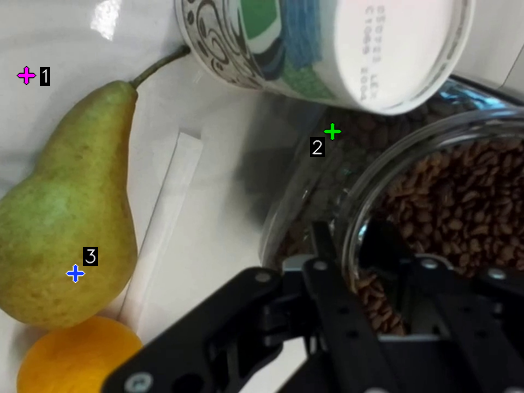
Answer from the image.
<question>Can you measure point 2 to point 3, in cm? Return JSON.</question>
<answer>{"value_cm": 13.1}</answer>
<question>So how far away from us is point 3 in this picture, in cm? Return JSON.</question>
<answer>{"value_cm": 16.9}</answer>
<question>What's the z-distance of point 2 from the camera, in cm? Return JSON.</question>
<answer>{"value_cm": 19.7}</answer>
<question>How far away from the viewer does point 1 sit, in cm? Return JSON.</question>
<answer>{"value_cm": 18.2}</answer>
